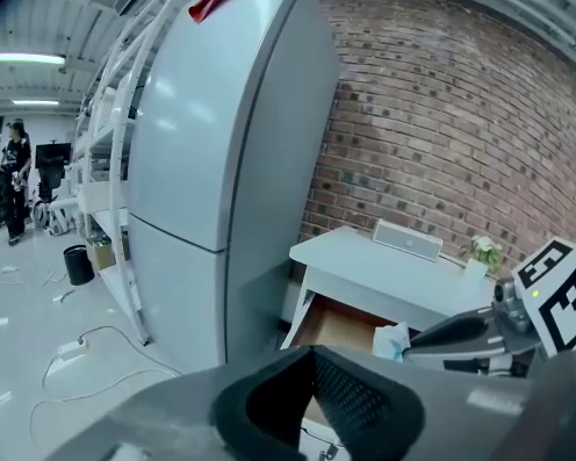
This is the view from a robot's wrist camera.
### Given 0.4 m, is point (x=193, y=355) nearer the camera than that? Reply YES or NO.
NO

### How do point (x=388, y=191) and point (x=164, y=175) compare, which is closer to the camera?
point (x=164, y=175)

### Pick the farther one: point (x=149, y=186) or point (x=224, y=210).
point (x=149, y=186)

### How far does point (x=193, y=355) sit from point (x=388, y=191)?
approximately 1.028 m

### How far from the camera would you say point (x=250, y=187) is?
approximately 0.420 m

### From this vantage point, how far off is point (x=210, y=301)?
approximately 0.387 m

